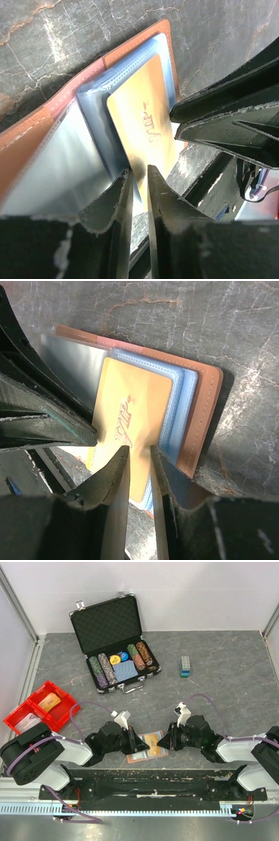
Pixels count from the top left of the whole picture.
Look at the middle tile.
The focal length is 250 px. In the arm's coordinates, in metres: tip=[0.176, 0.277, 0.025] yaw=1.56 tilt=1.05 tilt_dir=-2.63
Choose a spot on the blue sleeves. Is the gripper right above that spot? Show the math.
Blue sleeves: pixel (183, 397)
Spot straight below the gripper: (146, 449)
Gap right in the image ≈ 0.026 m
Gap up in the image ≈ 0.030 m
Image right, in the arm's axes = (cos(yaw), sin(yaw)) = (cos(1.56), sin(1.56)) = (0.011, 1.000)
Image up, in the arm's axes = (-sin(yaw), cos(yaw)) = (-1.000, 0.011)
Move = gap right · image right + gap up · image up = 0.026 · (0.011, 1.000) + 0.030 · (-1.000, 0.011) = (-0.030, 0.026) m
New position = tip + move = (0.176, 0.277) + (-0.030, 0.026) = (0.146, 0.303) m
Distance to move = √((-0.030)² + 0.026²) = 0.040 m
Lined up (within 0.02 m)? 0.040 ≥ 0.02, so no
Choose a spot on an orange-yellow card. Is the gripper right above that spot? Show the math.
Orange-yellow card: pixel (133, 406)
Spot straight below the gripper: (146, 449)
Gap right in the image ≈ -0.008 m
Gap up in the image ≈ 0.027 m
Image right, in the arm's axes = (cos(yaw), sin(yaw)) = (cos(1.56), sin(1.56)) = (0.011, 1.000)
Image up, in the arm's axes = (-sin(yaw), cos(yaw)) = (-1.000, 0.011)
Move = gap right · image right + gap up · image up = -0.008 · (0.011, 1.000) + 0.027 · (-1.000, 0.011) = (-0.027, -0.008) m
New position = tip + move = (0.176, 0.277) + (-0.027, -0.008) = (0.149, 0.269) m
Distance to move = √((-0.027)² + (-0.008)²) = 0.028 m
Lined up (within 0.02 m)? 0.028 ≥ 0.02, so no
